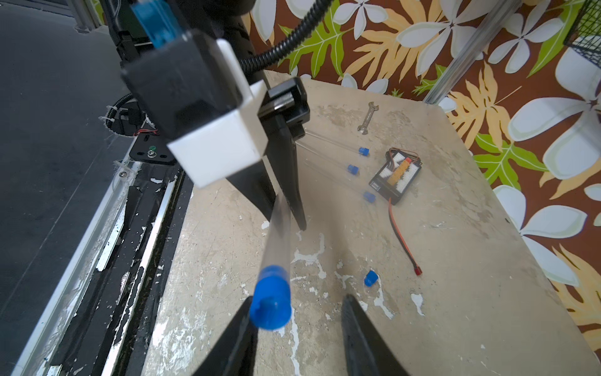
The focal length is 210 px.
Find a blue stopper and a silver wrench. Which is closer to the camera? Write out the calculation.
Blue stopper: at (270, 306), depth ≈ 8.1 cm
Silver wrench: at (362, 128), depth ≈ 54.9 cm
Depths: 8.1 < 54.9
Answer: blue stopper
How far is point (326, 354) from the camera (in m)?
0.28
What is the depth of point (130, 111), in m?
0.39
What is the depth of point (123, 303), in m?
0.26
